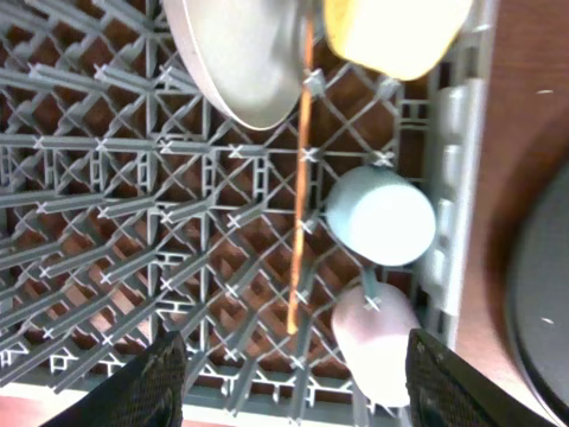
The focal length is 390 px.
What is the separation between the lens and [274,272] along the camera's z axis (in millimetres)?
371

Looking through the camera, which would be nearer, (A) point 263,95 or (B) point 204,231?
(A) point 263,95

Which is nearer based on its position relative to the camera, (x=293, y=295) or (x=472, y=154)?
(x=472, y=154)

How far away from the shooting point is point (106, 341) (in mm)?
379

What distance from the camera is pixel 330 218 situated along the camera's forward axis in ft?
1.02

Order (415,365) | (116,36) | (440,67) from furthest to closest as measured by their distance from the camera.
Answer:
(116,36)
(440,67)
(415,365)

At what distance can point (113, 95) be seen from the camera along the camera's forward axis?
0.36 m

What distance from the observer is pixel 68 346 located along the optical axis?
0.40 metres

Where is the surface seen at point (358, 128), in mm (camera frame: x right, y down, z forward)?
(64, -73, 328)

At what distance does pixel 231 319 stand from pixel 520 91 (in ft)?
1.09

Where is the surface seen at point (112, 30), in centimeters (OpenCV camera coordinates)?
(-15.5, -16.4, 34.9)

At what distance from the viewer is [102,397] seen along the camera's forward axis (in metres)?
0.06

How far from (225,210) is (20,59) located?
0.780 feet

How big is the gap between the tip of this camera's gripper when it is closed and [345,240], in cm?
17.6

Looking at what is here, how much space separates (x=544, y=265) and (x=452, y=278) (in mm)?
138

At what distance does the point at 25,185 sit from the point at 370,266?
13.60 inches

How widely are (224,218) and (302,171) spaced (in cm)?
9.3

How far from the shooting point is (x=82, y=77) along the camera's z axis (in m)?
0.35

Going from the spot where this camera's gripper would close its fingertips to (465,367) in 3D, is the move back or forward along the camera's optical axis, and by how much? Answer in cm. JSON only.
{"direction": "back", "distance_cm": 2.4}

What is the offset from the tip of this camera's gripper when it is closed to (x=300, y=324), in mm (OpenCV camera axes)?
(13, 73, 274)

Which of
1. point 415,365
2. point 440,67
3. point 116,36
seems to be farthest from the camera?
point 116,36

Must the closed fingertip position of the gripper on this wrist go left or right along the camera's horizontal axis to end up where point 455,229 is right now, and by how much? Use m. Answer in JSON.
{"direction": "right", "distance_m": 0.112}

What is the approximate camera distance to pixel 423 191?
32.7 cm

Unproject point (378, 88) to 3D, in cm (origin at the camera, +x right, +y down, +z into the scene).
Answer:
(7.9, -10.4, 31.8)

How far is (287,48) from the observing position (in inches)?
11.61

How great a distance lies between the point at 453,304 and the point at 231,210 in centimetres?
20.5
